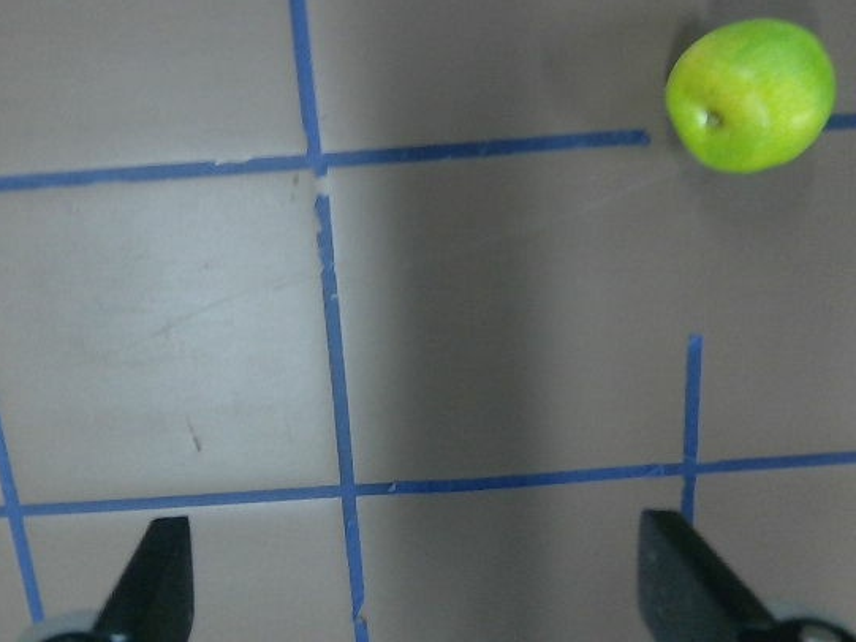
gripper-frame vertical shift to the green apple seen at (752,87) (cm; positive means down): -12.4
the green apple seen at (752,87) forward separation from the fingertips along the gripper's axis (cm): 23.5
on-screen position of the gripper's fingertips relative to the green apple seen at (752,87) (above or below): below
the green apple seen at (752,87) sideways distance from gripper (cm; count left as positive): -19.1
